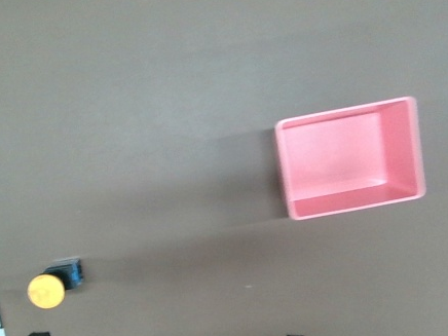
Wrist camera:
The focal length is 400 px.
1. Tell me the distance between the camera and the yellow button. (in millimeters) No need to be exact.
439 mm
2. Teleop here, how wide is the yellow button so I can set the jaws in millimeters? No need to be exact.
40 mm
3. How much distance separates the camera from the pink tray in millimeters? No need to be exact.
488 mm
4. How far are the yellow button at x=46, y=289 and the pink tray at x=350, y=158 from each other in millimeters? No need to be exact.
389 mm
